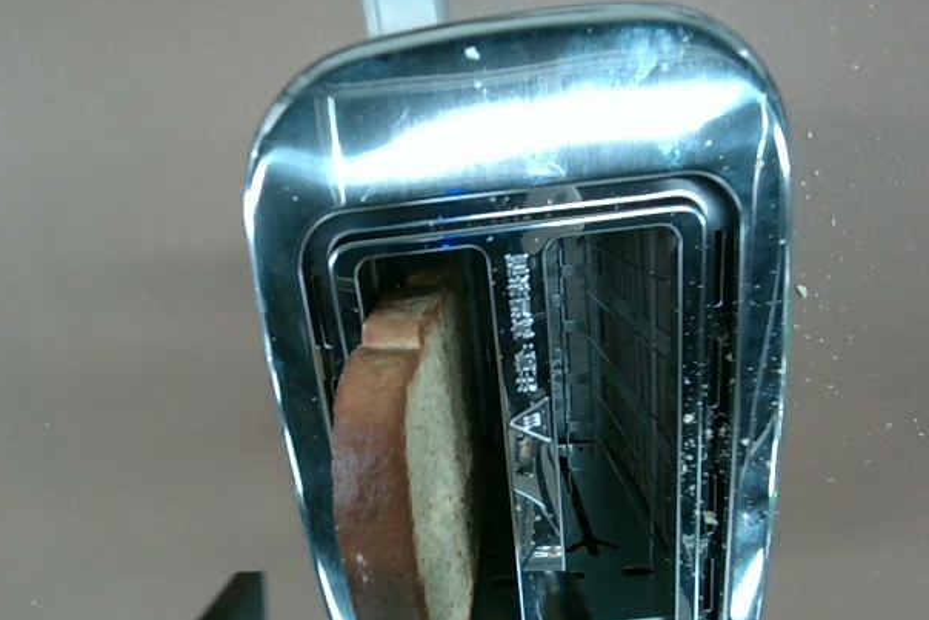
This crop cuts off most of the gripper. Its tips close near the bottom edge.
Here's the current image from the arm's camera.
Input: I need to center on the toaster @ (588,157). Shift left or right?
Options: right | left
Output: right
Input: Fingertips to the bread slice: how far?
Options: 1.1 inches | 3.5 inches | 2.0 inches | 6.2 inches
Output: 2.0 inches
